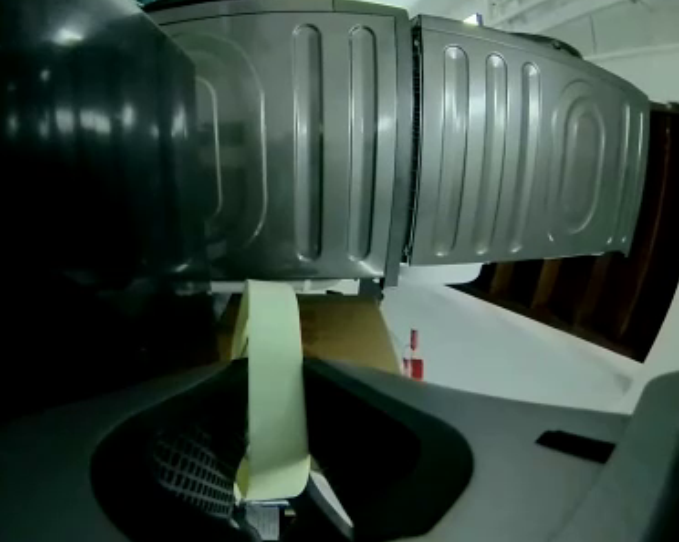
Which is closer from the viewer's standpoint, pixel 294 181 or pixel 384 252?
pixel 294 181

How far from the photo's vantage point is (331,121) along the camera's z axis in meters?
0.44

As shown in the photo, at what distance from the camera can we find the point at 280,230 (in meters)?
0.50

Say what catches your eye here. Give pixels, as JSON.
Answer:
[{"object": "masking tape", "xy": [276, 382]}]

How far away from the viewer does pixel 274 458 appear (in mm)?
88

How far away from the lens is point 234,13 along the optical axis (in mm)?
326

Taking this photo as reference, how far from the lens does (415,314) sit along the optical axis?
2047mm

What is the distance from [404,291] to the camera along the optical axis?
2376 mm

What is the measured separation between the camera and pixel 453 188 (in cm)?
53.5

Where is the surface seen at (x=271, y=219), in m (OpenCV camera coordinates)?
(-0.125, -0.094, 0.491)

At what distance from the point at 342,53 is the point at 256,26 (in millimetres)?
158

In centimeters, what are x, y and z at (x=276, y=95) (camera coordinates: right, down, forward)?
(-9.6, -29.7, 40.1)

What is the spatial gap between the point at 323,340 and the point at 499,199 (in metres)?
0.52

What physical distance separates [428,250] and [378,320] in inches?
11.84

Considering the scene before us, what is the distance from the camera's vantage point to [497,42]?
1.400 ft

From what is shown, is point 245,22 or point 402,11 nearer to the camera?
point 245,22

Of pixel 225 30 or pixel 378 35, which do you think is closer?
pixel 225 30

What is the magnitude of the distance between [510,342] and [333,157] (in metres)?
1.87
